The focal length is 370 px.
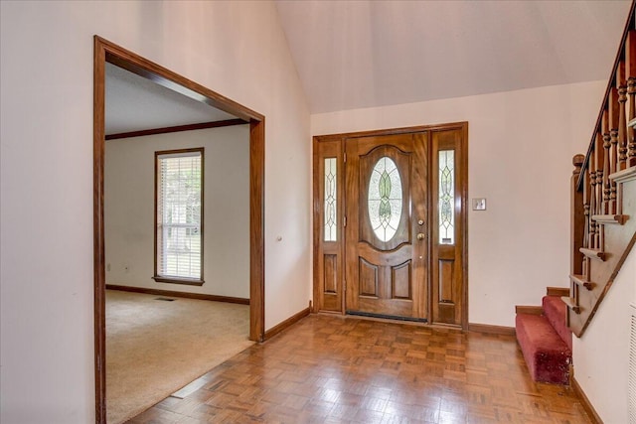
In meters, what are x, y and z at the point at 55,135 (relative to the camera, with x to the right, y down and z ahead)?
(-1.19, -0.35, 1.68)

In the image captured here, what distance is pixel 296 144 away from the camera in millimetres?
4051

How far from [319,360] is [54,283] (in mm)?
1943

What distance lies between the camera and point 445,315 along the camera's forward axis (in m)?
3.83

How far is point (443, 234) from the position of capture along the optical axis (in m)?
3.86

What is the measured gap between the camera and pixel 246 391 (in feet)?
7.92

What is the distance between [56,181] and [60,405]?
1.03m

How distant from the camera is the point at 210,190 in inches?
201

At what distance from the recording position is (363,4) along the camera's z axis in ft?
10.8

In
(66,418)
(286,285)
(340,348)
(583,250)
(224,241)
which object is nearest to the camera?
(66,418)

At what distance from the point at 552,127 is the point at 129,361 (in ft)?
13.8

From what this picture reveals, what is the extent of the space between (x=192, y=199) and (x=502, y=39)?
4.19 metres

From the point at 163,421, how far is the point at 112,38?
2.12 meters

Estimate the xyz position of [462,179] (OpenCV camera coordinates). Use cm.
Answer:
(146, -33, 374)

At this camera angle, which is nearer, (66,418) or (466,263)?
(66,418)

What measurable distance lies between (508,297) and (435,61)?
7.90ft

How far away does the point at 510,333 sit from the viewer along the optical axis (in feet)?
11.8

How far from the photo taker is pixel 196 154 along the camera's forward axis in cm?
521

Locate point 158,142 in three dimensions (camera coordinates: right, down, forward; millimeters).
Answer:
(-2346, -1023, 5441)

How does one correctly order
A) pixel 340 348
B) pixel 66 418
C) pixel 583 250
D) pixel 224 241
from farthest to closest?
pixel 224 241
pixel 340 348
pixel 583 250
pixel 66 418

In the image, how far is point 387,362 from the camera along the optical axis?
114 inches

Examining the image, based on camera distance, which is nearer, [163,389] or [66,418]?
[66,418]
